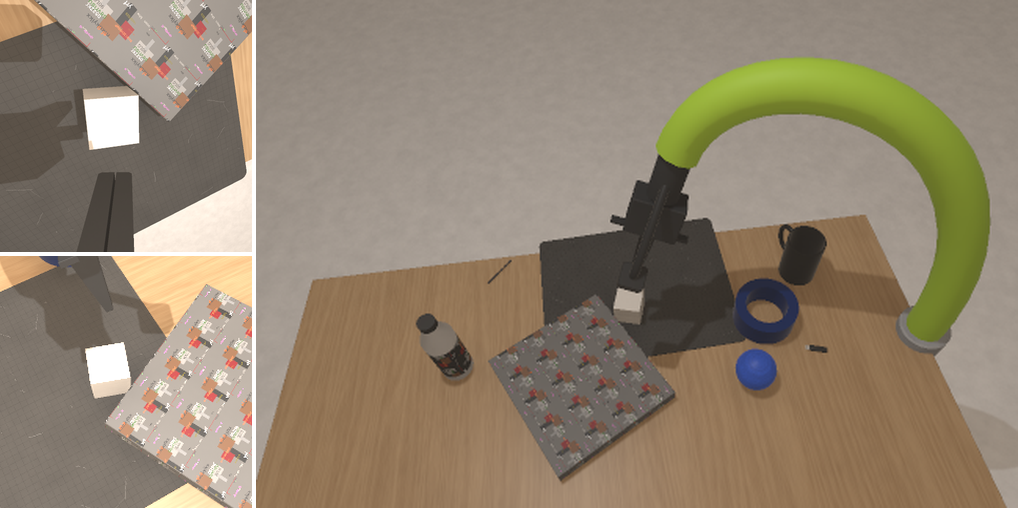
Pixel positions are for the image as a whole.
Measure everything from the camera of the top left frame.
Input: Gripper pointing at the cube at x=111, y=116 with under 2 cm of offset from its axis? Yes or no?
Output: no
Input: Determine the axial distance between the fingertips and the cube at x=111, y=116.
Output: 9.3 cm
